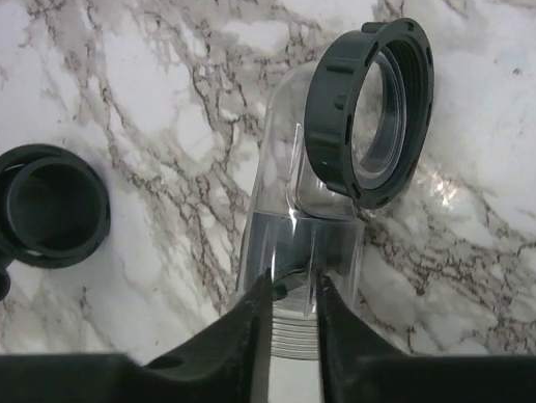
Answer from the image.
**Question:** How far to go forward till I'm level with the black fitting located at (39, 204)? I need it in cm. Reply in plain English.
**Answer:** Something like 8.8 cm.

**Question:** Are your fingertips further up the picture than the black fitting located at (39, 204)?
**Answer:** No.

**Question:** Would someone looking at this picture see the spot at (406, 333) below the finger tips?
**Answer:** Yes.

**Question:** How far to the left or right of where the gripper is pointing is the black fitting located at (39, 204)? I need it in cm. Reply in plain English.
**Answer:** My estimate is 15.6 cm left.

